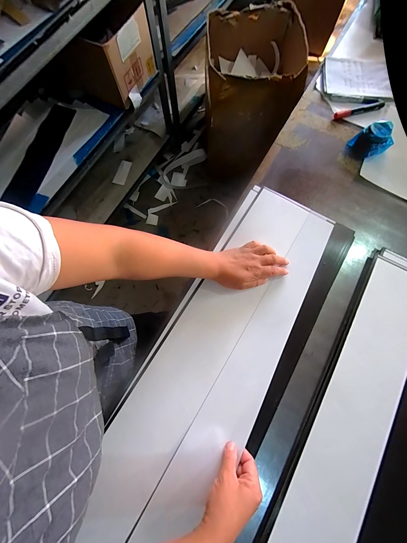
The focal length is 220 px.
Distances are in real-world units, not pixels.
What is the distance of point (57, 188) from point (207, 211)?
810mm

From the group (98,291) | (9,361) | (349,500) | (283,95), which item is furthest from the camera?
(98,291)

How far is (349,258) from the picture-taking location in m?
0.480

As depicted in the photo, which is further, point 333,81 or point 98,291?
point 98,291

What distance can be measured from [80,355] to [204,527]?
286mm

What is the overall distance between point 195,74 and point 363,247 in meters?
1.587

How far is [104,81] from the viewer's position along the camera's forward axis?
2.728ft

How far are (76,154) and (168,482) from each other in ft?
3.589

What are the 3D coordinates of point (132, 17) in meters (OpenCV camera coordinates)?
(-0.243, -0.865, 0.752)

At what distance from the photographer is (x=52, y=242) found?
21.5cm

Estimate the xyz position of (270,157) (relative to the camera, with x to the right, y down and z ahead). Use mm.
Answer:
(165, -280, 541)

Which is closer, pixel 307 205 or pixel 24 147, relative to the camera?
pixel 307 205

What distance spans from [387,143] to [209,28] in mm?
1116

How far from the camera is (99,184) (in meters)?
1.291

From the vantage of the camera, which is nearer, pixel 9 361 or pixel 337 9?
pixel 9 361

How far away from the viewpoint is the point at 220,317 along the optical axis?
450mm

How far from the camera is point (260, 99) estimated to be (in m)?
1.006

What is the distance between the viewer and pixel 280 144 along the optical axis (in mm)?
554

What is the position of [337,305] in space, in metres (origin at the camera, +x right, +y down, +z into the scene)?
(0.274, 0.069, 0.453)

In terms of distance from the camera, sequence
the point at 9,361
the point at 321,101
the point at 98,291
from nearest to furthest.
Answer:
the point at 9,361, the point at 321,101, the point at 98,291

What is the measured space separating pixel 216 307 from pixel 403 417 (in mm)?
432

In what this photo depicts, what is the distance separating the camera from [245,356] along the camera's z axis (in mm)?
424

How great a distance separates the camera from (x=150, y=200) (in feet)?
4.726
